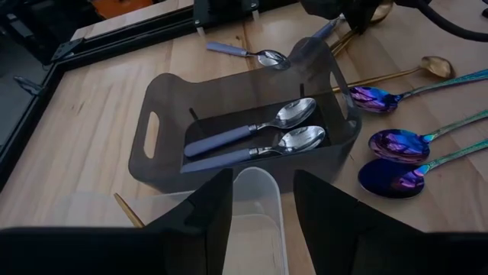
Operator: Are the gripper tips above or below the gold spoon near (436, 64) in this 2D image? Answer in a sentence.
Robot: The gripper tips appear below the gold spoon near (436, 64) in the 2D image.
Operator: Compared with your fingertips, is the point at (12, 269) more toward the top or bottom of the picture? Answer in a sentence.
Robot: The point at (12, 269) is closer to the bottom edge than the fingertips.
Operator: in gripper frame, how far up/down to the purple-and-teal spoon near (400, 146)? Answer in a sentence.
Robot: The TCP, moving up or down in the gripper's frame to center on the purple-and-teal spoon near (400, 146), needs to go 0.027 metres down.
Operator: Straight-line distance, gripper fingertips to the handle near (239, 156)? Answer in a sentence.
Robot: The fingertips are 0.163 metres from the handle near (239, 156).
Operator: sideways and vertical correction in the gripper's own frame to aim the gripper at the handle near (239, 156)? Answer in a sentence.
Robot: To center the handle near (239, 156) on the tool axis, the gripper moves 0.017 metres left and 0.054 metres down.
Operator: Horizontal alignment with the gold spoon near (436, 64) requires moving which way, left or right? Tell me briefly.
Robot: Right, as far as I can tell.
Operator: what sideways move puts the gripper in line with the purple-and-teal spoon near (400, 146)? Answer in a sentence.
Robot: My estimate is 0.131 metres right.
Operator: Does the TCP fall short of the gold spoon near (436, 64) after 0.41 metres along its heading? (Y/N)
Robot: N
